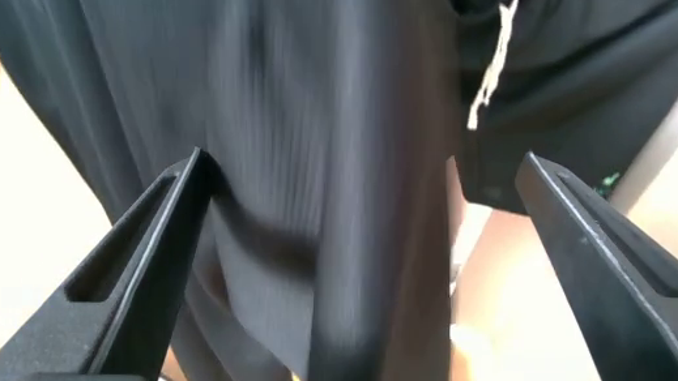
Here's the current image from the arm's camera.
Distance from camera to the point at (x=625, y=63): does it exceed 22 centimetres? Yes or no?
Yes.
